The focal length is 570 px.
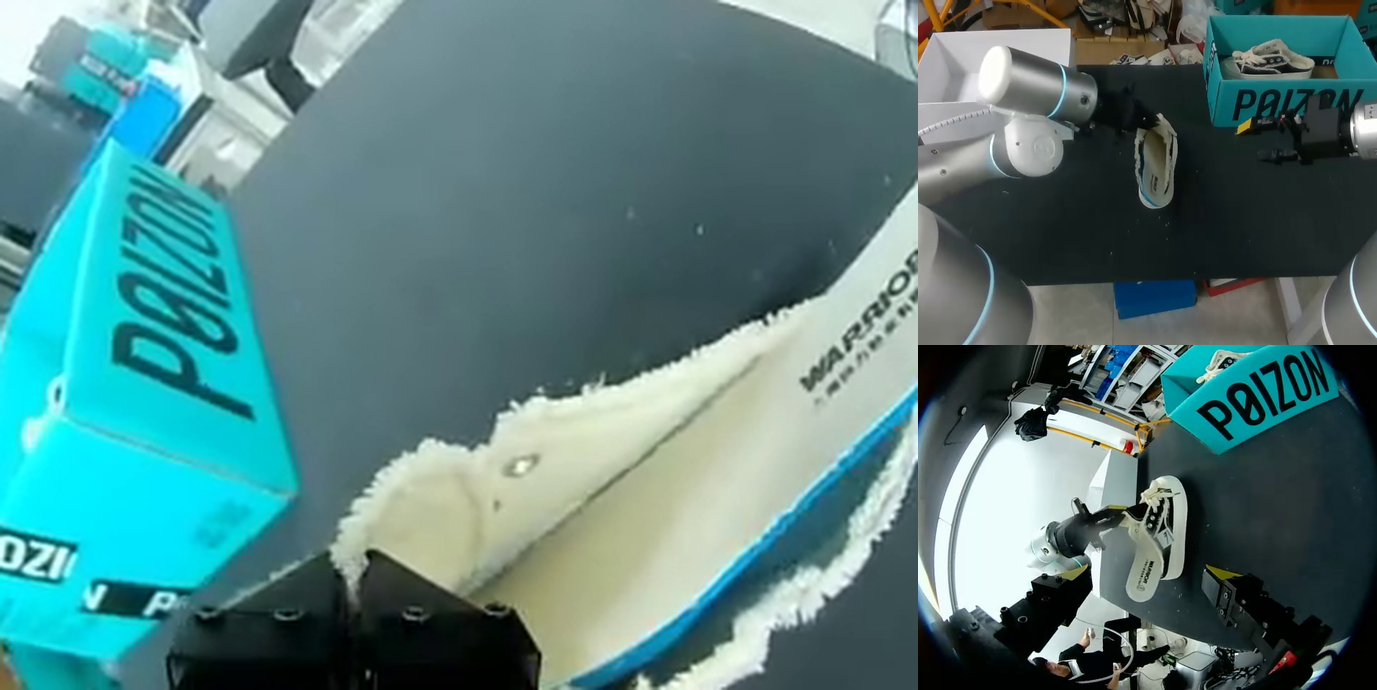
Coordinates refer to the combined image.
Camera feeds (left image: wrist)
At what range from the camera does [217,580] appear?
0.340m

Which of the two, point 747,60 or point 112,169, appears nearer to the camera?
point 747,60

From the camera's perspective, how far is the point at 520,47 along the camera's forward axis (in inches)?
15.18

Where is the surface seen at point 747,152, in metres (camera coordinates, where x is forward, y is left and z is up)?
(0.244, -0.145, 0.092)

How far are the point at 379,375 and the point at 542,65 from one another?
0.788 ft

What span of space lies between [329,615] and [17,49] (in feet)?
17.100

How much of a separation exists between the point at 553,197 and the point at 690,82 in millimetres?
109

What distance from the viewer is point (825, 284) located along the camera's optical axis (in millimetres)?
199

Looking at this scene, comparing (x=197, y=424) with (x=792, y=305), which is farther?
(x=197, y=424)

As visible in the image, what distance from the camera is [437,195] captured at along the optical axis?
368 millimetres

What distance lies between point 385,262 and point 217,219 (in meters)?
0.267

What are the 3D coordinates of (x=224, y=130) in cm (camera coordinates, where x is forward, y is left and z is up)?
(115.0, 51.5, 49.5)

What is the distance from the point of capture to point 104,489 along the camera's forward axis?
253 mm

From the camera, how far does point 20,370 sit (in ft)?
1.624

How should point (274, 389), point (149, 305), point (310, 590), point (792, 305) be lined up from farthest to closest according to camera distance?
1. point (274, 389)
2. point (149, 305)
3. point (792, 305)
4. point (310, 590)

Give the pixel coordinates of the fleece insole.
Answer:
(742,435)

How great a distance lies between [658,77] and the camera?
0.295 meters

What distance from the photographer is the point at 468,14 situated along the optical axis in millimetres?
453
